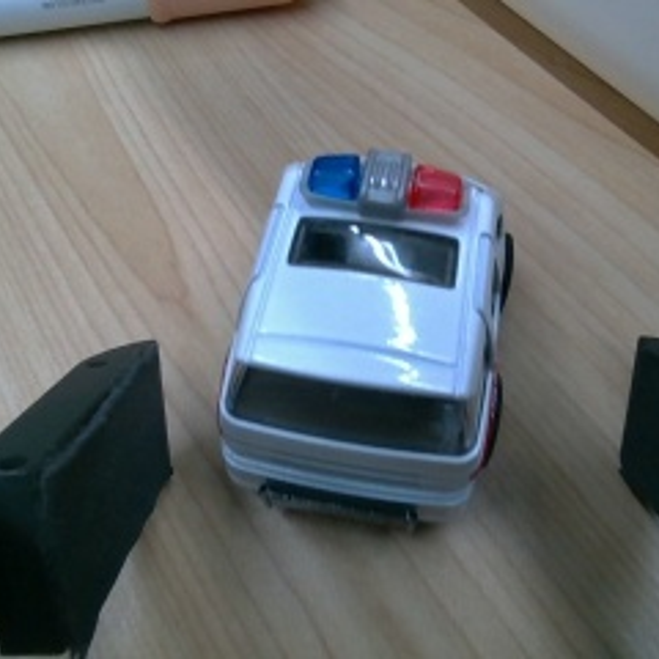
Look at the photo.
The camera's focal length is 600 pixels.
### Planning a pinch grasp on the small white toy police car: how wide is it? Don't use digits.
thirty-three millimetres

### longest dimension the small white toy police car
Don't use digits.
fifty-two millimetres

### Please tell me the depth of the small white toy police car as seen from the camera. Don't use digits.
seventy-five millimetres

